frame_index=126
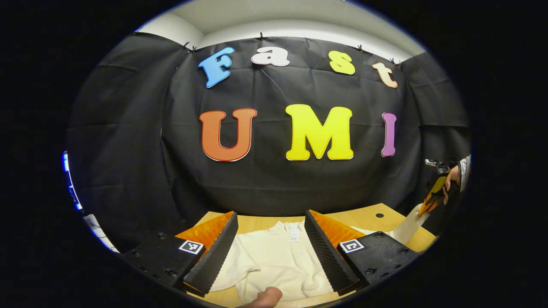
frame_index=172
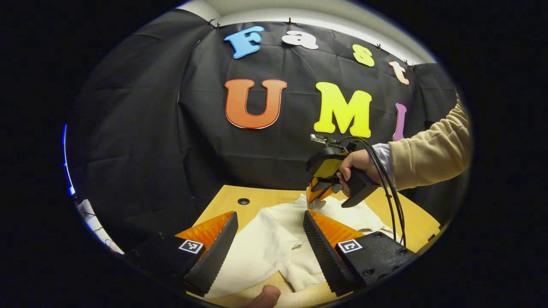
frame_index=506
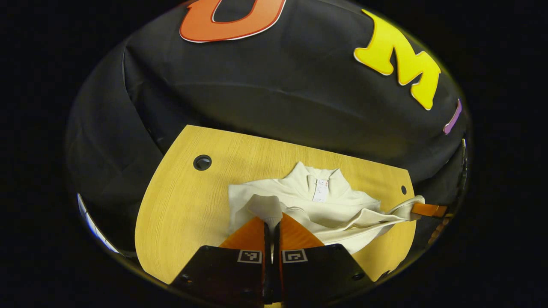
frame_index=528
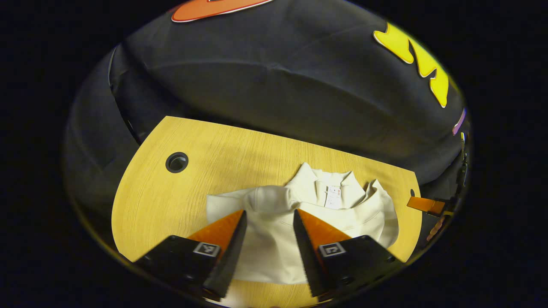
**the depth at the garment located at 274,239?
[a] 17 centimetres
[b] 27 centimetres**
[a]

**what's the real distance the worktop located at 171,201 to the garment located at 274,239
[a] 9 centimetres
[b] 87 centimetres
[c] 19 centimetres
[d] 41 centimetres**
[c]

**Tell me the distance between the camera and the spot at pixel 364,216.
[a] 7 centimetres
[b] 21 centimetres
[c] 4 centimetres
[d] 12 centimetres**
[b]

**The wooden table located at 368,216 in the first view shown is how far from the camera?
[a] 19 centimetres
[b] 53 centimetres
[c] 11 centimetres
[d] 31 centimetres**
[b]

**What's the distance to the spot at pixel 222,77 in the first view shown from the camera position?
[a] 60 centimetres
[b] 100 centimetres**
[a]

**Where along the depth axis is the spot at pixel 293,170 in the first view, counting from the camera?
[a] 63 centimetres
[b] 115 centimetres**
[a]

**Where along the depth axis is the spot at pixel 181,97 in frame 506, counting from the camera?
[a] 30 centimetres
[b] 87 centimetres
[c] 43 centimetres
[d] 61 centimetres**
[a]

